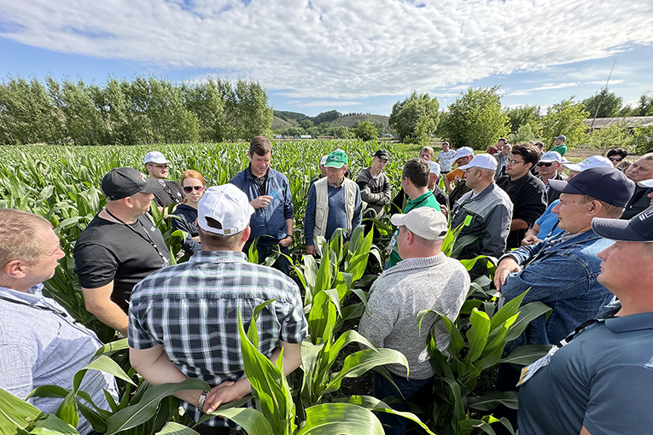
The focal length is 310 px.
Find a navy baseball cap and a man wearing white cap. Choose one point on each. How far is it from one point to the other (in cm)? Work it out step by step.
Navy baseball cap: pixel (598, 185), depth ≈ 106.4 cm
Man wearing white cap: pixel (212, 310), depth ≈ 80.0 cm
Offset in the image plane ≈ 128.2 cm
Depth offset = 106.4 - 80.0 = 26.4 cm
Straight-line distance = sqrt(offset in the image plane^2 + depth offset^2) = sqrt(128.2^2 + 26.4^2) = 130.9 cm
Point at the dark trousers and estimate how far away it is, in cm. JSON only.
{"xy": [267, 252], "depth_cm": 217.6}
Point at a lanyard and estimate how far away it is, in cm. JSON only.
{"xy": [140, 234], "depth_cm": 135.6}
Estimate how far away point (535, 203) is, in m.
2.248
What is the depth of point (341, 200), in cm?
213.7
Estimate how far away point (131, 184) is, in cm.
130.5
